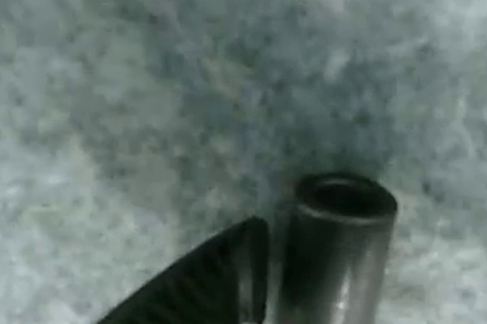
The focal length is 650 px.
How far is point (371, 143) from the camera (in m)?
0.118
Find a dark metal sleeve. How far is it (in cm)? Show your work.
Pixel: (333, 277)
Edge pixels: (282, 270), (379, 289)
Span in pixels = √((379 - 282)² + (289 - 270)²) = 99 px
Physical span ≈ 1.8 cm
Distance = focal length × physical span / span in pixels = 650 × 1.8 / 99 = 11.8 cm
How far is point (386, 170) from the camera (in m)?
0.119
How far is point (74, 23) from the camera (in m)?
0.112
